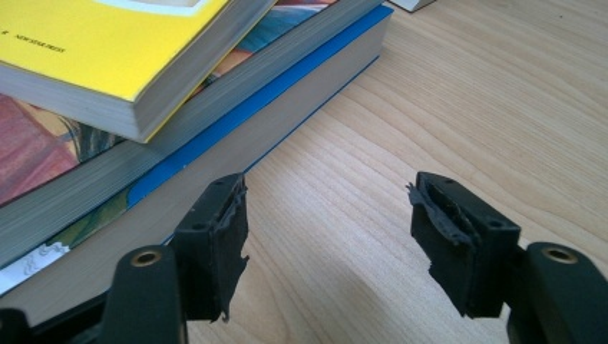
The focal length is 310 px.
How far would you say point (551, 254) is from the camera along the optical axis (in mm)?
64

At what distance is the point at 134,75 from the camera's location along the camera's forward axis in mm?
87

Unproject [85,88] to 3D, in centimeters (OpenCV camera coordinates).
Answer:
(-6.0, -2.3, 8.5)

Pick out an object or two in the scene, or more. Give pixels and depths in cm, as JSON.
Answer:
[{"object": "blue-edged volume", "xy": [273, 92], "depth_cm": 13.8}]

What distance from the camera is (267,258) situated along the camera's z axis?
0.130 m

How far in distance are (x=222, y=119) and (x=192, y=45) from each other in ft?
0.114

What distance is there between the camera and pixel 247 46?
12.4 centimetres

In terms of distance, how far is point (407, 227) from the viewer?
5.56 inches

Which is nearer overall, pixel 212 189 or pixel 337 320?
pixel 212 189

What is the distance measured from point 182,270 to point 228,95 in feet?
0.253

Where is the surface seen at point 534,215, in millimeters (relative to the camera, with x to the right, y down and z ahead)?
(111, 20, 148)

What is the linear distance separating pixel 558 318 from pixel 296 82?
123mm

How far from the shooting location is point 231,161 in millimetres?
139

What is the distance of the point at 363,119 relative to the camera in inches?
6.99

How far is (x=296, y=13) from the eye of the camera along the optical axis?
14.0cm

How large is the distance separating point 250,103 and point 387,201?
0.078 meters

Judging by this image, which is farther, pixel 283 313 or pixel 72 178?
pixel 283 313

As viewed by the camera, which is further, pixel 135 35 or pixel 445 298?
pixel 445 298
